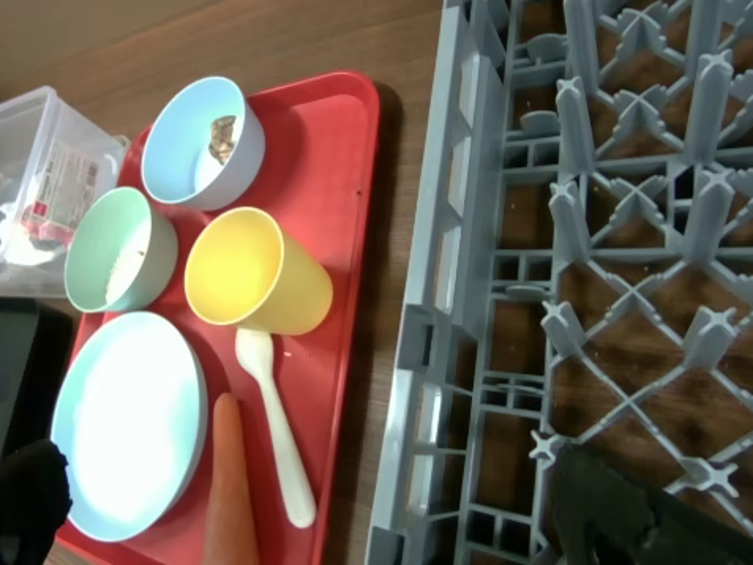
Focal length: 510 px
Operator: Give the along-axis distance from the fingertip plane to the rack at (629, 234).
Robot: Approximately 18.6 centimeters.
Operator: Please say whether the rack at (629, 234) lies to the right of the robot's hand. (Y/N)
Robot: Y
